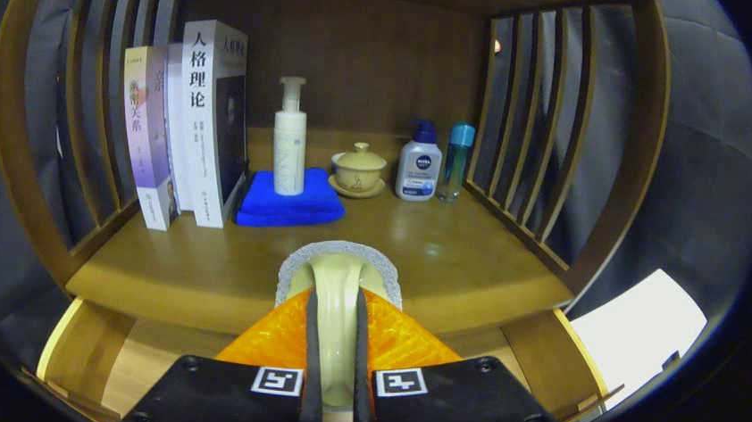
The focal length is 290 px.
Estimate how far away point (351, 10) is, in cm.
39.3
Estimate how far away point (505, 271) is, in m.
0.278
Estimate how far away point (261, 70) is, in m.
0.424
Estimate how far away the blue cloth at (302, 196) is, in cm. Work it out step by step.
True span ≈ 12.4 cm
Opposite edges: (243, 200), (337, 194)
Span in pixels = √((337 - 243)² + (200 - 194)²) = 94 px
Distance = focal length · true span / span in pixels = 290 · 12.4 / 94 = 38.3 cm
